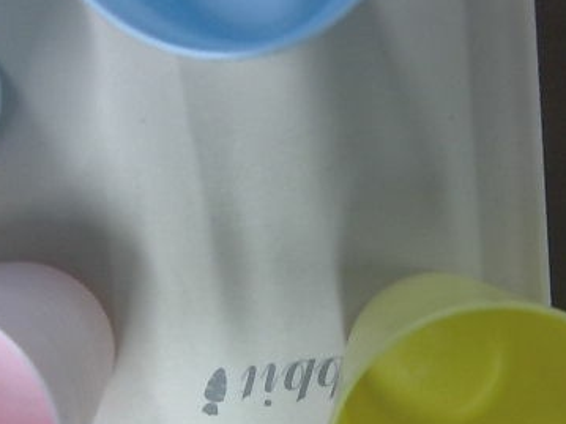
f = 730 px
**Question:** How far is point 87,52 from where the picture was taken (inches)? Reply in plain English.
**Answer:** The estimated depth of point 87,52 from the camera is 9.1in.

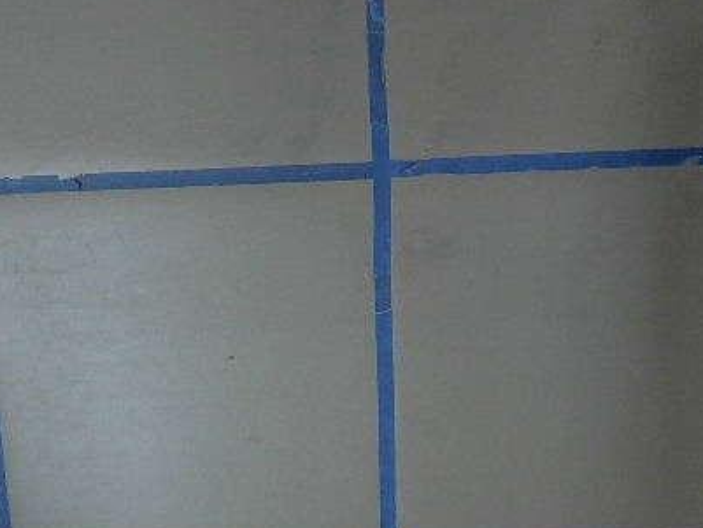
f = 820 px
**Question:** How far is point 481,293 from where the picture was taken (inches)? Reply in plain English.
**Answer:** The estimated depth of point 481,293 from the camera is 19.3in.

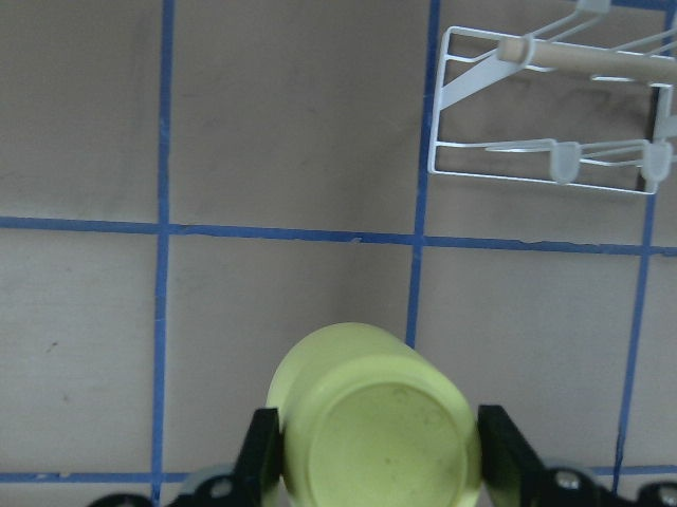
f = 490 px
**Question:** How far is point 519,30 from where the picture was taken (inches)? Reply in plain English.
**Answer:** The estimated depth of point 519,30 from the camera is 18.2in.

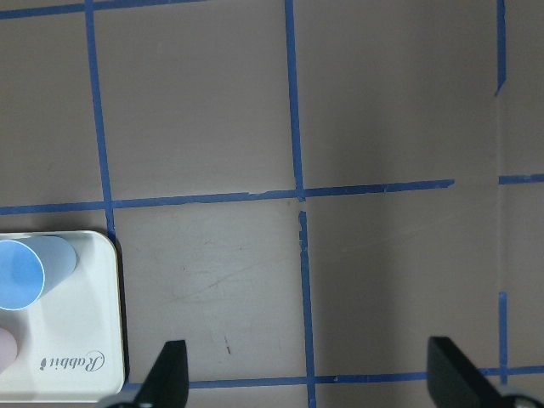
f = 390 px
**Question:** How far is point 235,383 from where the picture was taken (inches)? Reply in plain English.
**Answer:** The estimated depth of point 235,383 from the camera is 20.0in.

